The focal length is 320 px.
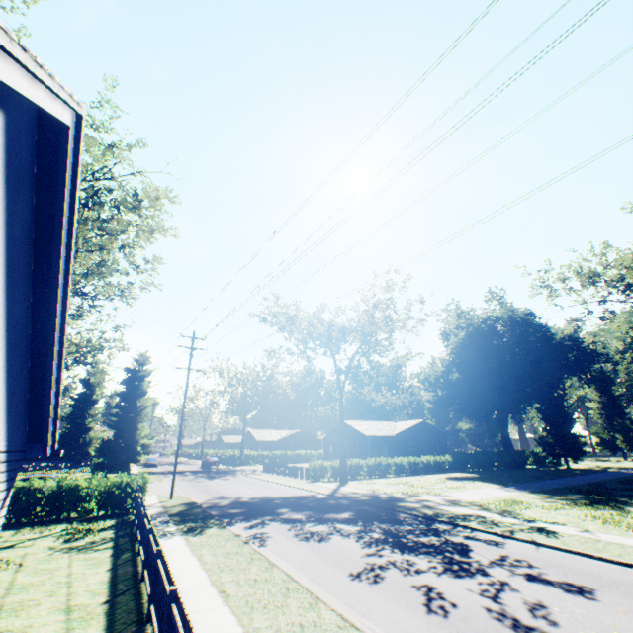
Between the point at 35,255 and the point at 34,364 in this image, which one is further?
the point at 34,364

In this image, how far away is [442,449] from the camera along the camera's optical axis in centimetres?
4812

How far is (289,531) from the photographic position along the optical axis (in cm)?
1344

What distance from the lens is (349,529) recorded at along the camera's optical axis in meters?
13.6

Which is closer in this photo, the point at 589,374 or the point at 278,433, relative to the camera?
the point at 589,374

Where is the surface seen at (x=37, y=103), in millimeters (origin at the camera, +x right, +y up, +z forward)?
(-2829, 2158, 3205)

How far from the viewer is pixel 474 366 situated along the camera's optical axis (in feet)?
138

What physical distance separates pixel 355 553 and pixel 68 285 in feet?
37.5

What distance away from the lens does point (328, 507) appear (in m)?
18.3

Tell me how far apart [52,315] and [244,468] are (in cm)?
5210

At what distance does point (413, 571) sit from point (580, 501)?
55.2 ft

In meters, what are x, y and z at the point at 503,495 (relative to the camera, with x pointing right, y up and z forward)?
(13.06, -12.44, 22.05)

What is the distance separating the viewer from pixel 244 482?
104 ft

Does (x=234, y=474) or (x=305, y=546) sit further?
(x=234, y=474)

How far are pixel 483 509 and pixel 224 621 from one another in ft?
52.7

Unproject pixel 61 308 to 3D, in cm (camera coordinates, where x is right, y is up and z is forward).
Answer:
(-448, 15, 557)

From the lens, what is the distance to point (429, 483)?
29.1 m

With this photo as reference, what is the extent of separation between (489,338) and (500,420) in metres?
12.9

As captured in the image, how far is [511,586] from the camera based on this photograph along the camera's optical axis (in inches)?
318

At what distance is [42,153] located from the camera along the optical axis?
4.46 metres

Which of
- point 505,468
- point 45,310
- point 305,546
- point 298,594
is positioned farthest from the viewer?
point 505,468

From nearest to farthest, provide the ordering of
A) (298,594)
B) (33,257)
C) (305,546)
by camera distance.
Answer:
(33,257)
(298,594)
(305,546)

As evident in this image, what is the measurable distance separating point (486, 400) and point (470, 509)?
30137 millimetres
